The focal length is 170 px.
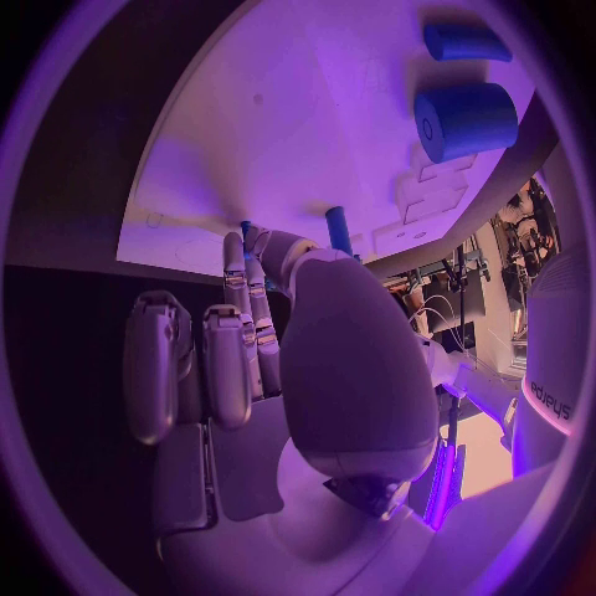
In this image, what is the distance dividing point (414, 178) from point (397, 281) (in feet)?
5.493

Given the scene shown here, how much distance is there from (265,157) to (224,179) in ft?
0.098

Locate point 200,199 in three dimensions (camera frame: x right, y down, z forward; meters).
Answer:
(-0.068, -0.058, 0.103)

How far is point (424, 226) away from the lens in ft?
0.634

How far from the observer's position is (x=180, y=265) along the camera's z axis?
18.8cm

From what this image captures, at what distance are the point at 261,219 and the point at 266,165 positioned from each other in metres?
0.054

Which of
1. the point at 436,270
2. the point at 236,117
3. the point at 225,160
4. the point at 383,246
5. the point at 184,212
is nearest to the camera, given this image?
the point at 236,117

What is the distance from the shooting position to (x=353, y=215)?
0.164 m

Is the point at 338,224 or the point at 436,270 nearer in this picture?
the point at 338,224

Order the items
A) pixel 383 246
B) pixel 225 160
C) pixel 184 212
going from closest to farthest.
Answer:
pixel 225 160, pixel 184 212, pixel 383 246

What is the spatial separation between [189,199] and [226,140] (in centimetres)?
4.9

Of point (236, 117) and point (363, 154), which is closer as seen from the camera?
point (236, 117)

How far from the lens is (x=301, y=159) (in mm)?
93

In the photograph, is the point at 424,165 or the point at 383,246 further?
the point at 383,246

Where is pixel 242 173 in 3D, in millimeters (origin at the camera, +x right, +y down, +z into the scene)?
(-33, -65, 94)

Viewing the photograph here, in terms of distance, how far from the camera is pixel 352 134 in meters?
0.079

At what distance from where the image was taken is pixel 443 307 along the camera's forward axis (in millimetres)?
1080

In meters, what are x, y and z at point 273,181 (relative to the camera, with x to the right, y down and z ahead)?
(-0.014, -0.066, 0.107)

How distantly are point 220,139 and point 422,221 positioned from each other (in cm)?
24.4

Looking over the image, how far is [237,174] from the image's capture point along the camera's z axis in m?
0.094

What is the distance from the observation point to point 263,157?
0.284ft

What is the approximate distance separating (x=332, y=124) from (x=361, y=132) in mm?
21

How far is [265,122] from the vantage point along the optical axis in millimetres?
66
